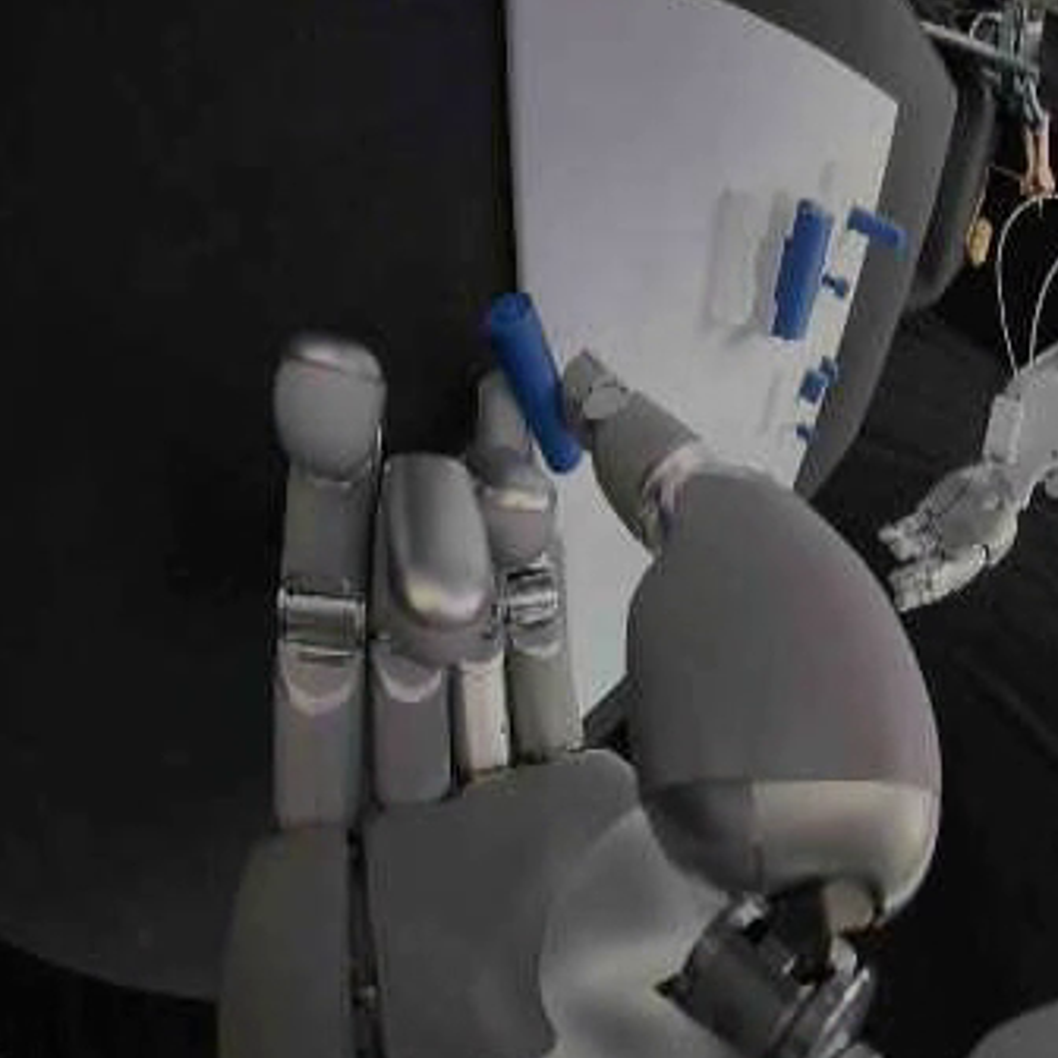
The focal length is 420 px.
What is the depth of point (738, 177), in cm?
16.1
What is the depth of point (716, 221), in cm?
16.7
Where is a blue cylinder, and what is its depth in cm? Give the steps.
Location: (804, 253)
Opposite edges: (783, 338), (816, 207)
Apparent size = √((816 − 783)² + (338 − 207)²) = 135 px
Real size ≈ 5.9 cm
Depth = focal length × real size ÷ apparent size = 420 × 5.9 ÷ 135 = 18.4 cm
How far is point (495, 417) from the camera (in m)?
0.13
